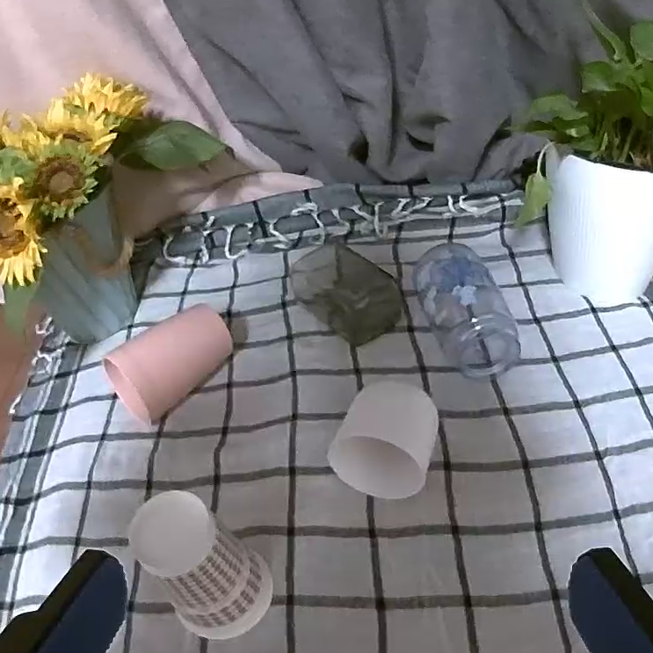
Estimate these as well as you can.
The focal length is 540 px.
**Were the white vase at (609, 216) swapped with the frosted white cup at (380, 454), would the white vase at (609, 216) move toward the left side of the frame?
a: no
b: yes**
b

**Suppose the picture is mirrored left-to-right. Is the white vase at (609, 216) then to the left or right of the frosted white cup at (380, 454)?
a: left
b: right**
a

